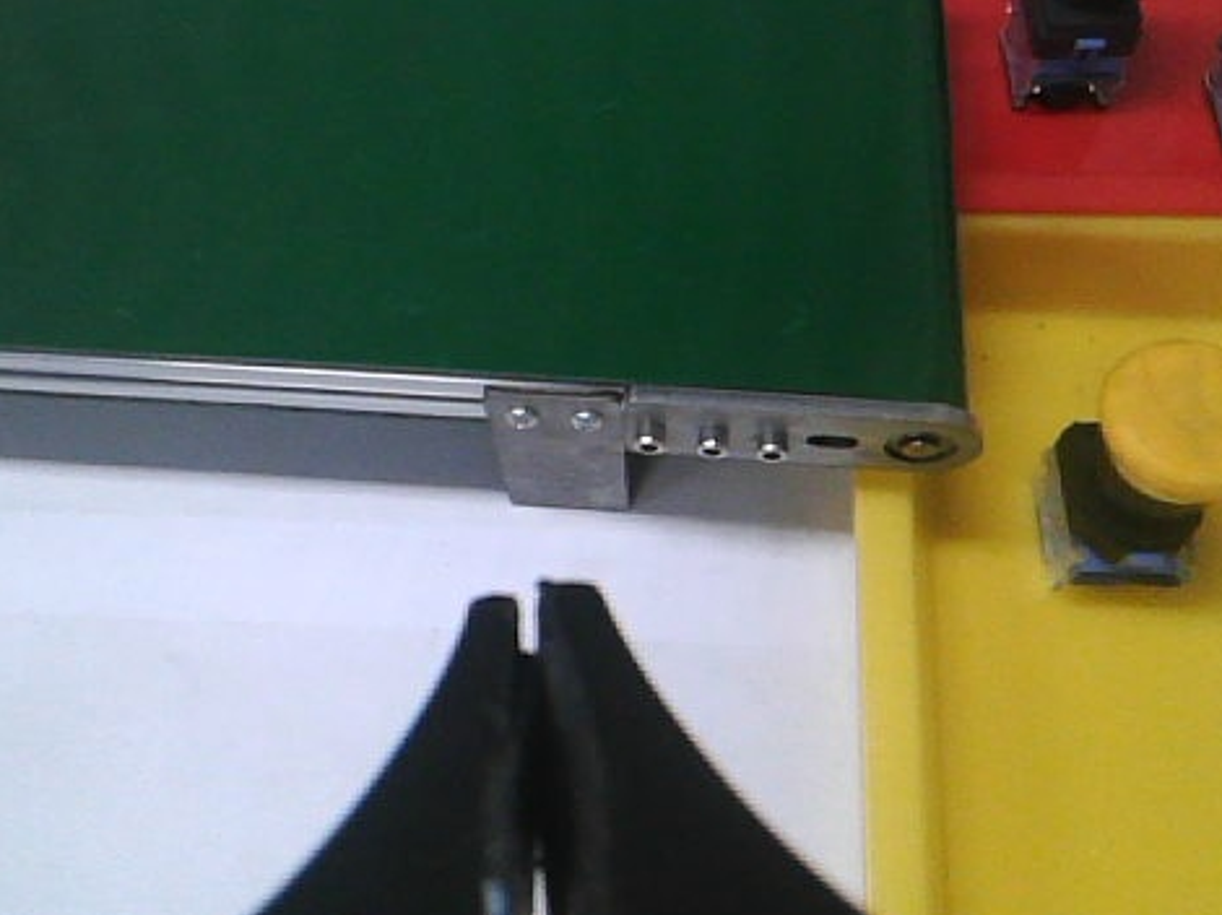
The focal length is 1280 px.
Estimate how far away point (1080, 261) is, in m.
0.363
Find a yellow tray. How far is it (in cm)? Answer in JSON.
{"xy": [1119, 775], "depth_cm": 31.2}
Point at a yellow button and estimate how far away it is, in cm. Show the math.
Location: (1194, 422)
Edges: (1196, 341), (1196, 502)
Apparent span = 502 - 341 = 161 px
Actual span ≈ 3.7 cm
Depth = focal length × actual span / apparent span = 1280 × 3.7 / 161 = 29.4 cm
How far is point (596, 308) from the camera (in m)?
0.309
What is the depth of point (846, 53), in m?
0.341
